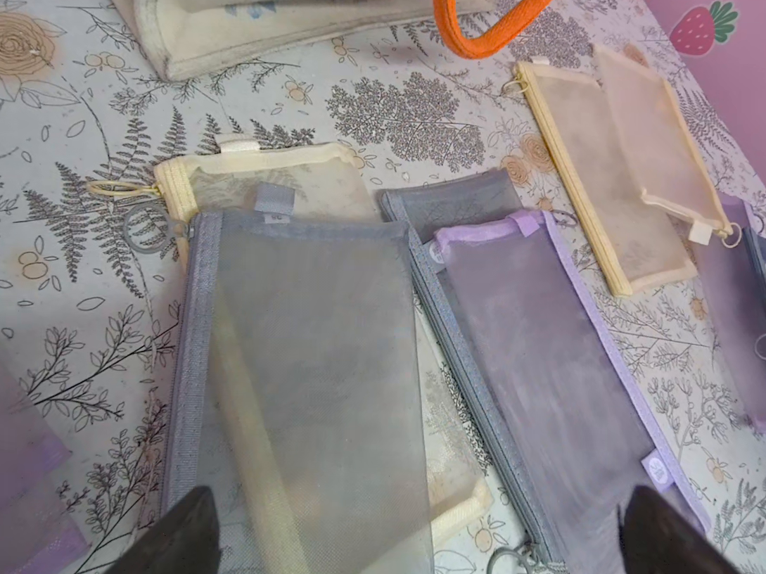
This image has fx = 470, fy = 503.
Prompt: If every pixel's x were replaced by width minus x, which side would the grey-lilac pouch at (592, 447) land on, right or left?
[1] left [2] right
Response: 1

Prompt: To approach the grey-lilac pouch at (592, 447) from its side facing toward the gripper, should you come in from the right or left, in the camera's view?
[1] right [2] left
Response: 2

Prompt: Going from the top of the image toward the bottom, which do you get to later: the grey pouch at (479, 198) or the grey-lilac pouch at (592, 447)?
[1] the grey pouch [2] the grey-lilac pouch
Response: 2

